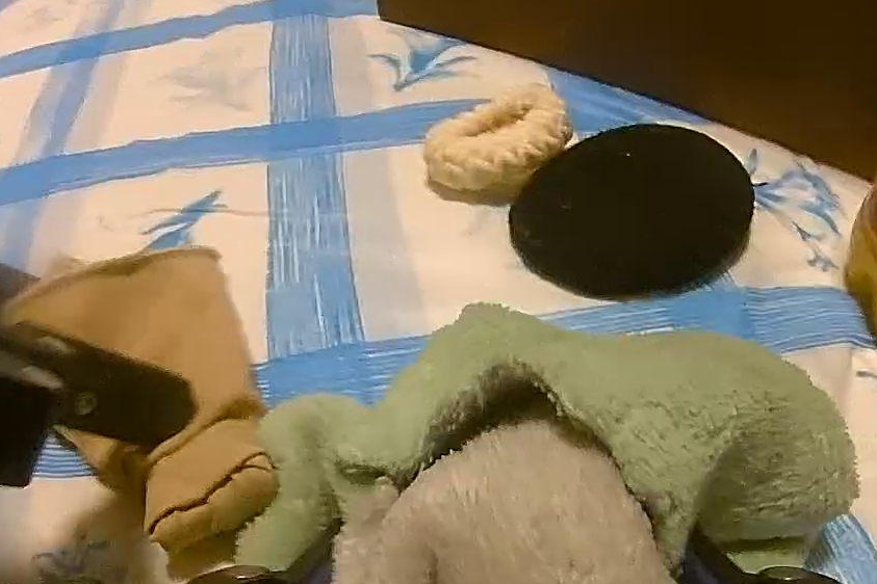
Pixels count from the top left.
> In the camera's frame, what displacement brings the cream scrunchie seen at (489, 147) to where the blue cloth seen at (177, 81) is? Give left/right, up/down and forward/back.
13.6 centimeters to the left / 5.1 centimeters up / 5.6 centimeters forward.
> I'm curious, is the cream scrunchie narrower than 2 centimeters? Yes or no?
No.
